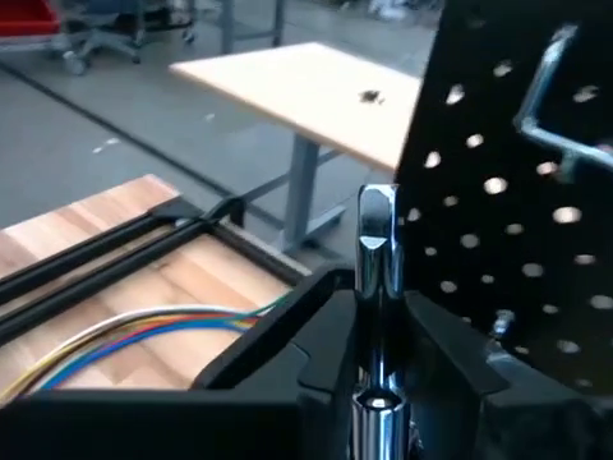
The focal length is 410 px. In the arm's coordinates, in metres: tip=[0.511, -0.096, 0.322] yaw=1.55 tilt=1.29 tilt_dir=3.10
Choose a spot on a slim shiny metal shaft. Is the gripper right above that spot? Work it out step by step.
Slim shiny metal shaft: pixel (374, 243)
Going straight down, the gripper lands at: (379, 300)
Offset right in the picture: about -0.005 m
Offset up in the picture: about -0.004 m
Picture right, in the arm's axes = (cos(yaw), sin(yaw)) = (cos(1.55), sin(1.55)) = (0.021, 1.000)
Picture up, in the arm's axes = (-sin(yaw), cos(yaw)) = (-1.000, 0.021)
Move = offset right * picture right + offset up * picture up = -0.005 * (0.021, 1.000) + (-0.004) * (-1.000, 0.021) = (0.004, -0.005) m
New position = tip + move = (0.511, -0.096) + (0.004, -0.005) = (0.515, -0.101) m
Distance to move = sqrt(0.004^2 + (-0.005)^2) = 0.006 m
Lined up (within 0.02 m)? 0.006 < 0.02, so yes
